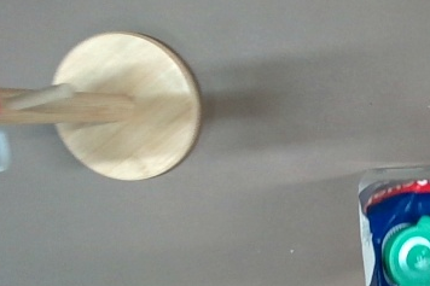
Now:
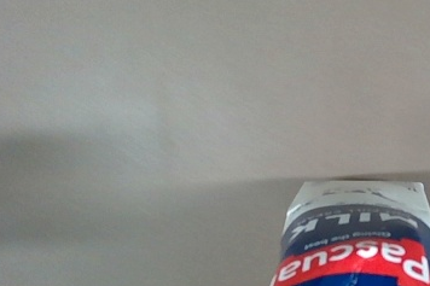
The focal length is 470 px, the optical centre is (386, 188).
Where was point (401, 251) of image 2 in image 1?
moved
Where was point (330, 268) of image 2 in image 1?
moved
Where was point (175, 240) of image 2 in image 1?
out of view
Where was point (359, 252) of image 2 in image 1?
moved
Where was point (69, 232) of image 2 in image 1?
[364, 126]
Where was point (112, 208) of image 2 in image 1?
[400, 103]
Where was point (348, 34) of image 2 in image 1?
out of view
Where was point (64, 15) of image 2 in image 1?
out of view
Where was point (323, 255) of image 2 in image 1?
moved
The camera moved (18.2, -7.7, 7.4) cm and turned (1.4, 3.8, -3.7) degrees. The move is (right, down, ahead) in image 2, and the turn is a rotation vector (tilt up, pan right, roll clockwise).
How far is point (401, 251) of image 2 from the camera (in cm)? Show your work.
Same point in image 1: it moved, so can't triangulate
Depth by eye ≈ 14.2 cm
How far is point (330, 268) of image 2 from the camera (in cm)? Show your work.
Same point in image 1: it moved, so can't triangulate
Depth by eye ≈ 12.9 cm
